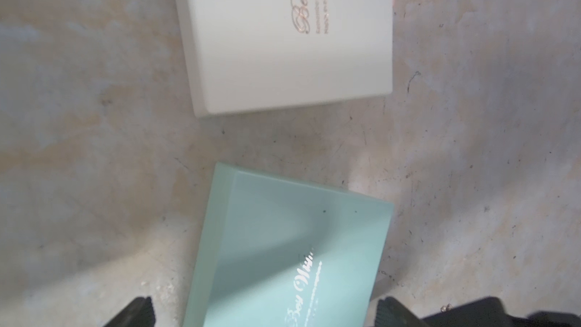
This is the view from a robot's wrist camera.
In the wrist cam view, is the cream-white box at pixel x=286, y=23 up or down from where the gripper points, and by how much? 9.2 cm up
End effector frame, image vertical: up or down toward the mint-green box at pixel x=293, y=238? up
How far forward along the gripper's pointing direction does the mint-green box at pixel x=293, y=238 sit relative to the gripper's fingertips? approximately 1.9 cm
